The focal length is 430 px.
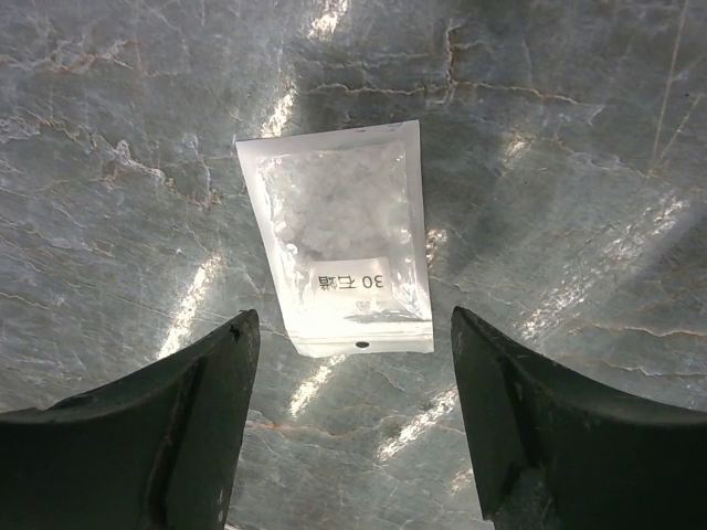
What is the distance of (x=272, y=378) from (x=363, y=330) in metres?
0.056

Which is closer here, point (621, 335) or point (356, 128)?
point (356, 128)

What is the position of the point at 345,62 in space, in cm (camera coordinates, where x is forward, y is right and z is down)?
(12.4, -0.4, -5.9)

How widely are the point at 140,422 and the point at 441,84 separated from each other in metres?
0.112

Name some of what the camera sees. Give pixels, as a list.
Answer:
- flat clear packet (337, 248)

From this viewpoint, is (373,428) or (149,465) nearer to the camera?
(149,465)

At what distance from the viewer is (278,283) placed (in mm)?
172

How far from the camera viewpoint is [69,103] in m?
0.139

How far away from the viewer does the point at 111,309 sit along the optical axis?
0.190 meters

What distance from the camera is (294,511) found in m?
0.275

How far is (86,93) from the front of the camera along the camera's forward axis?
137 mm

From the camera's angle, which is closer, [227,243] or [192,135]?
[192,135]

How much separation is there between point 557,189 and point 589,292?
4.6cm

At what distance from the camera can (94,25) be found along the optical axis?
0.125m

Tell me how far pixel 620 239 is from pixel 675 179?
24 millimetres

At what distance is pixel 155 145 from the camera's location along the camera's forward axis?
0.473ft

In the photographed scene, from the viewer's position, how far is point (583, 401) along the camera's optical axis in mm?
74

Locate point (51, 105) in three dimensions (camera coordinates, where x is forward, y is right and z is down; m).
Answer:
(0.140, -0.101, -0.053)
